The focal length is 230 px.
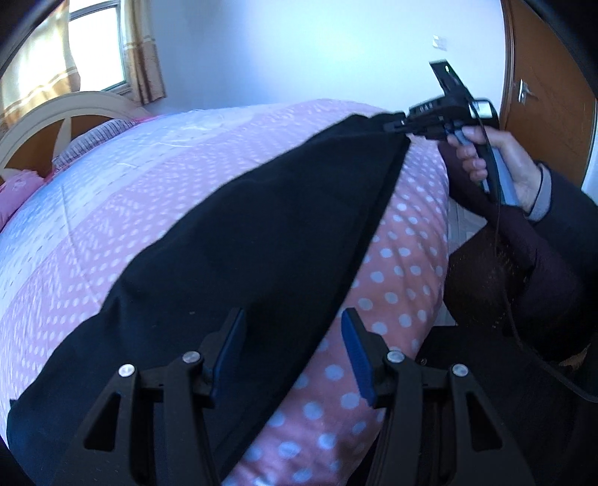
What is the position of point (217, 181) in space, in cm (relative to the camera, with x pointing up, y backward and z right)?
(8.8, -24.9, -8.7)

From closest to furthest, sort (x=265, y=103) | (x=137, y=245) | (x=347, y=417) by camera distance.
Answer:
(x=347, y=417) < (x=137, y=245) < (x=265, y=103)

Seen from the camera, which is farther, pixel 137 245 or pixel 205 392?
pixel 137 245

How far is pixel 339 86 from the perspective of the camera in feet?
3.539

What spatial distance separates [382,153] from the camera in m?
0.244

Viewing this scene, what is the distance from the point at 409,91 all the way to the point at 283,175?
122.5cm

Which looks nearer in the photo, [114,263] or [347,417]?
[347,417]

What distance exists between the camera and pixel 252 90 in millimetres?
1398

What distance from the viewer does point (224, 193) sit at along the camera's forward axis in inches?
7.25

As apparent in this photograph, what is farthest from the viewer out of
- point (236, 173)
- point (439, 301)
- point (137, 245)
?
point (236, 173)

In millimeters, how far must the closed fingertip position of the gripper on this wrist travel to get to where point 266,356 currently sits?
29

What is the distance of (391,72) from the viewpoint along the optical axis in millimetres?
842

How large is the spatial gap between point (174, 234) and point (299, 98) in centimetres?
152.6

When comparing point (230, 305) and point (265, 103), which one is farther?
point (265, 103)

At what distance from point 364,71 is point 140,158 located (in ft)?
3.999

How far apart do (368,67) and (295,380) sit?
142.4 centimetres

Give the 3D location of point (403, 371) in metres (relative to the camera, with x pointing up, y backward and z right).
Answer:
(-0.038, -0.064, 0.037)

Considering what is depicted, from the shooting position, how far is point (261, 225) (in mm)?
165

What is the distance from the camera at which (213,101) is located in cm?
163.2

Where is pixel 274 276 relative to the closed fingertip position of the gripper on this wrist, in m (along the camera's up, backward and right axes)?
(0.022, -0.009, -0.010)

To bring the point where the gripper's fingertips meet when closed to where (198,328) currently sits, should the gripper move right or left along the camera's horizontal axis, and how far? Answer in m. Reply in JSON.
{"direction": "left", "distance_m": 0.053}

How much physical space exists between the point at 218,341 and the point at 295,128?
401 mm

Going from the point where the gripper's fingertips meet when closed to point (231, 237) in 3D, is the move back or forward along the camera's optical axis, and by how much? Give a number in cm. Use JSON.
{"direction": "forward", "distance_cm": 2.8}

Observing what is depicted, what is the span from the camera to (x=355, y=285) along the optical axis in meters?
0.153

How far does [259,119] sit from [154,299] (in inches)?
20.33

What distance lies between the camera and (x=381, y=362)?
7.1cm

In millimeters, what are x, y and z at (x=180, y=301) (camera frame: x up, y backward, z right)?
(-28, -129, -69)
